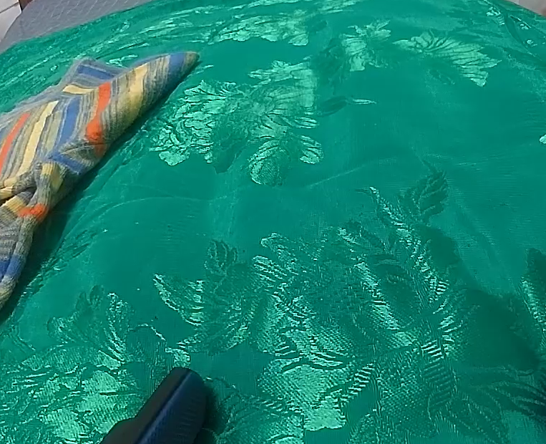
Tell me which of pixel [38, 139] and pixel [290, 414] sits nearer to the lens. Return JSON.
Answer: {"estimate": "pixel [290, 414]"}
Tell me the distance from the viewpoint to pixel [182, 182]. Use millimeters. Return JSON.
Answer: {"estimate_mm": 179}
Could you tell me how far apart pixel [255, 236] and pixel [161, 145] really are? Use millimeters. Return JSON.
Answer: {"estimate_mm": 95}
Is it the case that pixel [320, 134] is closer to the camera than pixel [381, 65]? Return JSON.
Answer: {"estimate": true}
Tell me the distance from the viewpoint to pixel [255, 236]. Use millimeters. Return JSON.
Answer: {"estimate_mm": 141}
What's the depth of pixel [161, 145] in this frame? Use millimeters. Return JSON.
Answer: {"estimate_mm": 211}
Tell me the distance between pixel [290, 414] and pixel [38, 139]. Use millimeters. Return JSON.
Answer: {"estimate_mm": 250}
